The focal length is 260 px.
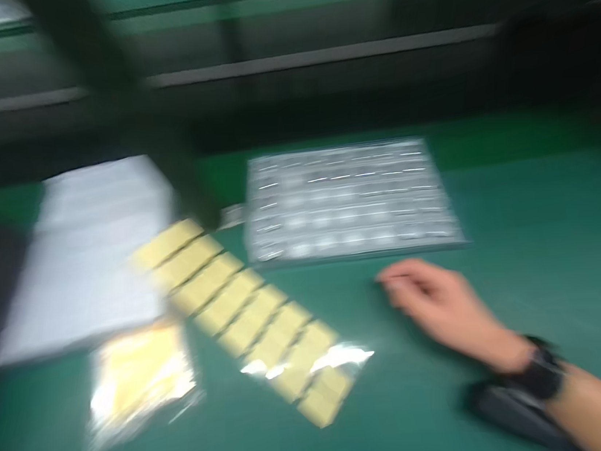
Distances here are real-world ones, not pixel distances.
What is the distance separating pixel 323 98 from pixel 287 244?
3.174 ft

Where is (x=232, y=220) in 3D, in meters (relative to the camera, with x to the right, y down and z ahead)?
(-0.113, -0.009, 0.432)

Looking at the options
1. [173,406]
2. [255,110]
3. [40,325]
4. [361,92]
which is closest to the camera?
[173,406]

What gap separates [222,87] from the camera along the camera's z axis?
3.795 feet

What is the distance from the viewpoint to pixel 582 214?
78.1 cm

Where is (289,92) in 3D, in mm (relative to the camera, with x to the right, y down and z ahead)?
(-50, -594, 1167)

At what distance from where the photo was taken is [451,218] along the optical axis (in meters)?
0.39

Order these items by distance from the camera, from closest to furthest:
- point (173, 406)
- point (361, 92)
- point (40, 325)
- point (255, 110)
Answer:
1. point (173, 406)
2. point (40, 325)
3. point (361, 92)
4. point (255, 110)

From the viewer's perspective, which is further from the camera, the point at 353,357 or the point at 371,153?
the point at 371,153

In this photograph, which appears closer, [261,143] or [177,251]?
[177,251]

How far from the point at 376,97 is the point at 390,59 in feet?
0.46

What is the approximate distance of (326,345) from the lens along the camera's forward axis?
13.20 inches

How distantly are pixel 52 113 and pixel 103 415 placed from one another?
1636 mm

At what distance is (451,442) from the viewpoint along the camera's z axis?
319mm

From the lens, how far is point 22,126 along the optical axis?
119.8 cm

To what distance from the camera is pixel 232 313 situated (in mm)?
356

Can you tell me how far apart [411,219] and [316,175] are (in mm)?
175

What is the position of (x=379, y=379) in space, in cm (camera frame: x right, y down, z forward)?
(11.5, 22.5, 38.0)

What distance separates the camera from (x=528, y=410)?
26.0cm

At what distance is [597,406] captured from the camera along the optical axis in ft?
0.79

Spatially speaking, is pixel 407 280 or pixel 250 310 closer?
pixel 407 280

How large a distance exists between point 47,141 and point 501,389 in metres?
1.93

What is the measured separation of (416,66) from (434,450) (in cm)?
109.9
